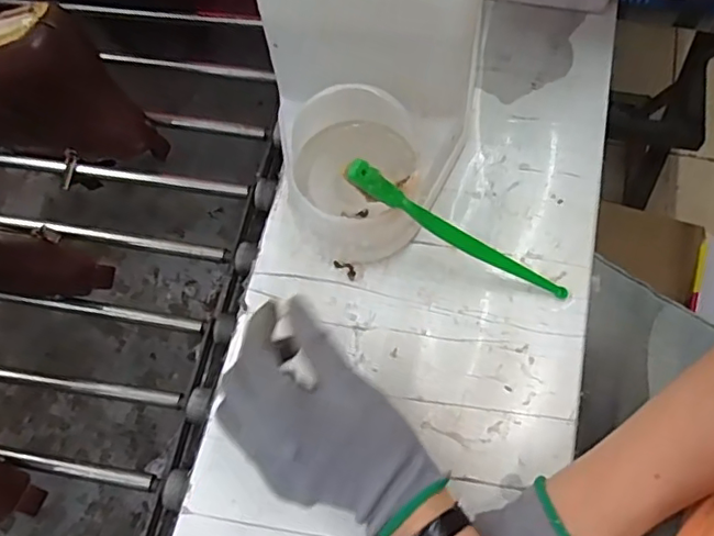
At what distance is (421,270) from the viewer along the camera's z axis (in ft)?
1.466

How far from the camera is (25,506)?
0.433 metres

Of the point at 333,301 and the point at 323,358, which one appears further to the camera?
the point at 333,301

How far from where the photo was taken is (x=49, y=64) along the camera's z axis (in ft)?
1.521

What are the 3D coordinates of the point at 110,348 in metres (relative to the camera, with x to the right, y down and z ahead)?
(-0.253, 0.083, 0.646)

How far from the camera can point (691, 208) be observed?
4.332 ft

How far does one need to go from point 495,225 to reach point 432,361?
111 millimetres

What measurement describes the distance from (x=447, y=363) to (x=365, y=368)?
55mm

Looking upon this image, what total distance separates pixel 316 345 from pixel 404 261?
12.0 cm

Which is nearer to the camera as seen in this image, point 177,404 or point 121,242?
point 177,404

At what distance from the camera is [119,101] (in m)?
0.506

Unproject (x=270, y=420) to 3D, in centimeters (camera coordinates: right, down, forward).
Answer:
(-4.5, 8.0, 33.1)

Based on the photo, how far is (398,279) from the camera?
445 mm

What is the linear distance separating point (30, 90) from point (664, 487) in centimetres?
50.0

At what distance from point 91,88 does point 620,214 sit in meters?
0.825

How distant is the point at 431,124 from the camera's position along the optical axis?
0.442 meters

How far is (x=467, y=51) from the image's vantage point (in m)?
0.381

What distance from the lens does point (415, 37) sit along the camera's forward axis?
374 millimetres

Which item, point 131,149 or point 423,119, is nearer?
point 423,119

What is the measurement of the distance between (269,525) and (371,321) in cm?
14.5

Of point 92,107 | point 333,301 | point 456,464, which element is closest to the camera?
point 456,464

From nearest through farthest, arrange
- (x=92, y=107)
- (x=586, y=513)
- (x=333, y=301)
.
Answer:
(x=586, y=513)
(x=333, y=301)
(x=92, y=107)

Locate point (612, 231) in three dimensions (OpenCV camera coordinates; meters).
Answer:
(0.412, -0.059, 1.015)
